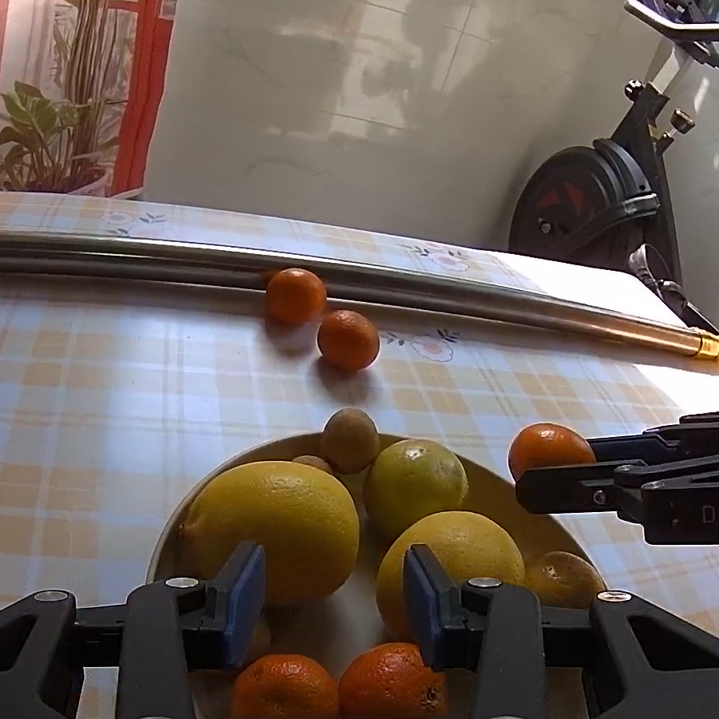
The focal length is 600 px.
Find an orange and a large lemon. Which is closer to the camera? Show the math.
Orange: at (282, 687), depth ~ 17.0 cm
Large lemon: at (286, 507), depth ~ 20.1 cm
Compare the depths: 17.0 < 20.1
Closer: orange
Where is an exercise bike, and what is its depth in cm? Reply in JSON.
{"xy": [597, 204], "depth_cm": 122.9}
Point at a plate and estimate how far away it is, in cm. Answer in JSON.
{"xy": [335, 629], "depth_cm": 22.5}
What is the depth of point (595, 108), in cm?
142.3
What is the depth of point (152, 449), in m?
0.277
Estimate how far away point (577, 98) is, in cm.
140.5
